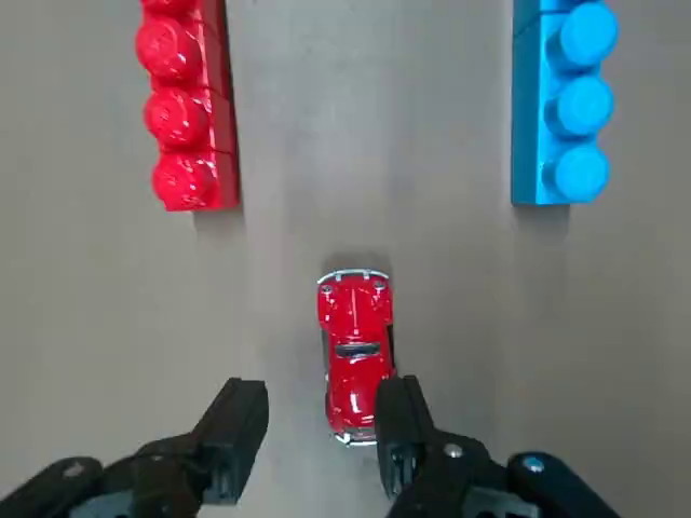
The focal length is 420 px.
How far does the toy car at (358, 356) sit from the channel at (378, 119) in centimeters? Round it. Tell me briefly.
Around 14 cm.
For this image, determine the depth of the channel at (378, 119). I need it in centimeters. Round it. Answer in a sentence.
I'd estimate 25 cm.
Where along the depth axis is the toy car at (358, 356), counting from the camera in centimeters? Round it. Answer in a sentence.
The depth is 24 cm.
What's the distance to the spot at (637, 212) from the camera position in centimeters? Round it. Tell me briefly.
26 cm, roughly.
How far into the scene is the spot at (463, 216), counting from the camera in centimeters? Round it. Tell me briefly.
Somewhere near 26 cm.
From the camera, how far is the spot at (353, 194) in centimeters? Round it. Answer in a sentence.
The camera is 26 cm from the spot at (353, 194).
Looking at this photo, what's the depth of the spot at (103, 295) in centimeters? Round it. Tell me briefly.
Looks like 27 cm.
Compute the depth of the spot at (468, 48) in camera coordinates. I need it in centimeters. Round it. Tell me briefly.
Roughly 24 cm from the viewpoint.
